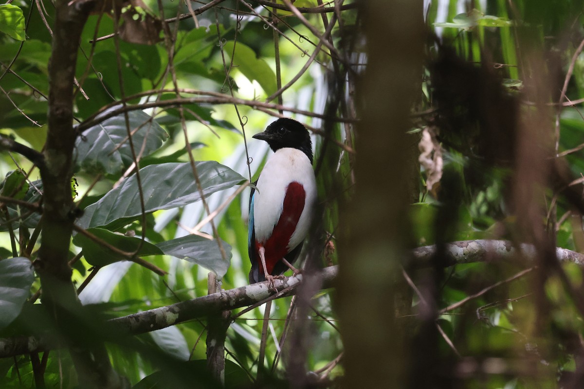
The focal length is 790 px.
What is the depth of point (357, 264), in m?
0.371
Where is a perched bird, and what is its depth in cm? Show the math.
Position in the image: (281, 201)
Edge pixels: (272, 283), (294, 120)
Size in the image = sqrt((294 - 272)**2 + (283 - 120)**2) = 164 px
Physical size ~ 17.9 cm
Distance from the camera = focal length * physical size / size in the image = 790 * 17.9 / 164 = 86.2 cm
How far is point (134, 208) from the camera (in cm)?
60.6
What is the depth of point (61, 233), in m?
0.465
